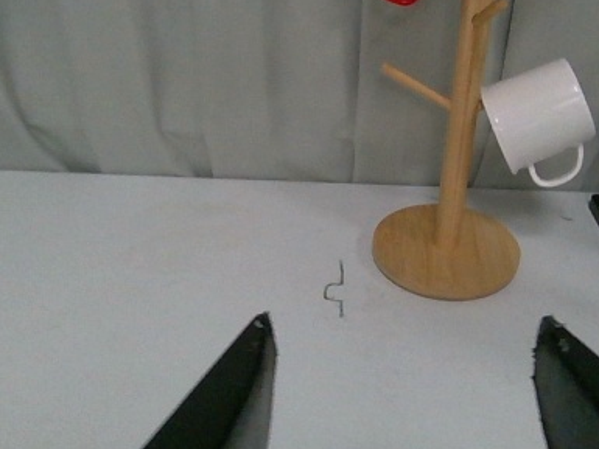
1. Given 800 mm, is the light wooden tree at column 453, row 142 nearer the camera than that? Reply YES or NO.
YES
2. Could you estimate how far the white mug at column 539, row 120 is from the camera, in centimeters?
In this image, the depth of the white mug at column 539, row 120 is roughly 43 cm.
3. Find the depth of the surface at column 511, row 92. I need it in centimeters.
The camera is separated from the surface at column 511, row 92 by 44 cm.
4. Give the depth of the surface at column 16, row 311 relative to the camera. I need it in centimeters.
Relative to the camera, the surface at column 16, row 311 sits at a depth of 49 cm.
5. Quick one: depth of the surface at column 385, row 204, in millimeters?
The surface at column 385, row 204 sits 605 mm from the camera.
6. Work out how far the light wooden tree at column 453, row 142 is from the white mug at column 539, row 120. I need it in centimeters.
The 3D distance between the light wooden tree at column 453, row 142 and the white mug at column 539, row 120 comes to 7 cm.
